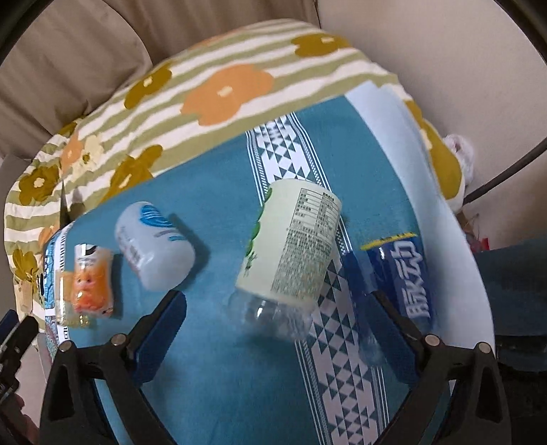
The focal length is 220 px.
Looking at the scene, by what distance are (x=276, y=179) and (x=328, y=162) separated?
0.195 feet

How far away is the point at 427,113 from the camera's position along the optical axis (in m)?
0.543

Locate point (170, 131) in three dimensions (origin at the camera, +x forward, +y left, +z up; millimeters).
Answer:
(572, 311, 278)

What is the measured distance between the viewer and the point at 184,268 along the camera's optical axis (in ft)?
0.647

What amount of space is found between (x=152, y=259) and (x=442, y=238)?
23.4 centimetres

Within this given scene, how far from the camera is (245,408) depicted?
15.9 cm

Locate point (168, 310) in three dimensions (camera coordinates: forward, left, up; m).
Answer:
(0.086, 0.048, -0.040)

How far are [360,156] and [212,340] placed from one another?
0.250 metres

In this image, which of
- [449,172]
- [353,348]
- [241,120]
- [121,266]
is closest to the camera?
[353,348]

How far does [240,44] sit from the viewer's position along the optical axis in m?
0.673

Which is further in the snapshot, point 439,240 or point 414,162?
point 414,162

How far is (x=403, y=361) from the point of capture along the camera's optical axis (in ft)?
0.200

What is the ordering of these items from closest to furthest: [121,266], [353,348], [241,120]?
[353,348] < [121,266] < [241,120]

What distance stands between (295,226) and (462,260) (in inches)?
5.16

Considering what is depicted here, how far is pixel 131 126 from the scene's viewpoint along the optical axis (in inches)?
25.30

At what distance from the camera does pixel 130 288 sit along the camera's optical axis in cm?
22.4

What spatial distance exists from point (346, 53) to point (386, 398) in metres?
0.823

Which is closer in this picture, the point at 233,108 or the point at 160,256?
the point at 160,256

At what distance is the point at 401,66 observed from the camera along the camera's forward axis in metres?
0.537

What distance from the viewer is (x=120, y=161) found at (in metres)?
0.600

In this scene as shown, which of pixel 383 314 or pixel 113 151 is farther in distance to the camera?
pixel 113 151

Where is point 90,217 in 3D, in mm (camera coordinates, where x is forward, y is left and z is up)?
(291, 329, 14)

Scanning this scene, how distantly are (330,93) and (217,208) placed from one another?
1.446 ft
